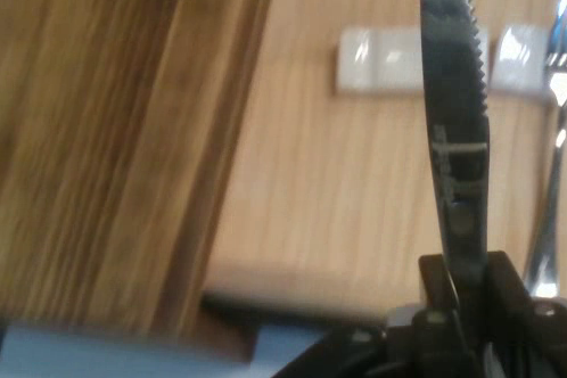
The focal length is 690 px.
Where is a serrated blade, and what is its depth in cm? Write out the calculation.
Position in the image: (451, 51)
Edge pixels: (424, 97), (484, 91)
Span in pixels = sqrt((484 - 424)^2 + (97 - 91)^2) = 60 px
Real span ≈ 1.3 cm
Depth = focal length * real span / span in pixels = 690 * 1.3 / 60 = 14.9 cm
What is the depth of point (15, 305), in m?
0.342
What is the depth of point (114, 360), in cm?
47.5
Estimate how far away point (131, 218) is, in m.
0.352
